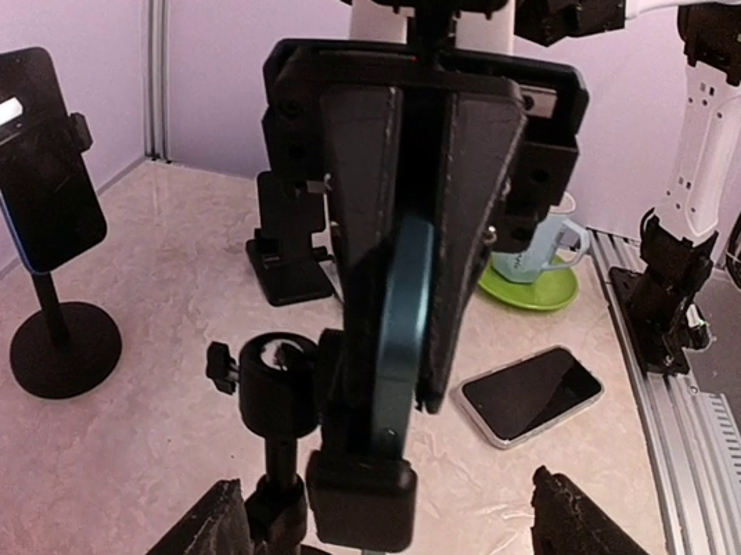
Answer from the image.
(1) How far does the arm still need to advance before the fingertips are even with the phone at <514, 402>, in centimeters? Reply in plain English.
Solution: To be level with the phone at <514, 402>, the gripper must still advance 25.9 cm.
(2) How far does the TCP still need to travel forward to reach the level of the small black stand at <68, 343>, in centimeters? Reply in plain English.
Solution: The approach depth from the fingertips to the small black stand at <68, 343> is about 24.2 cm.
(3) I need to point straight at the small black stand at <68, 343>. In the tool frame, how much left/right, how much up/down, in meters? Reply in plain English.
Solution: The sideways and vertical offset from the gripper's axis to the small black stand at <68, 343> is 0.285 m to the left and 0.144 m down.
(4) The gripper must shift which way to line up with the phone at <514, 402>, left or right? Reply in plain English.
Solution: The phone at <514, 402> is positioned to the gripper's right.
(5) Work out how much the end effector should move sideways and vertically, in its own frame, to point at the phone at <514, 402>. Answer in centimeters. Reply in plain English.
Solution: To line the gripper up with the phone at <514, 402> in its own frame, it should move 11.7 cm to the right and 21.3 cm down.
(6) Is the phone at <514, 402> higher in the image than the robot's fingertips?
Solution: Yes.
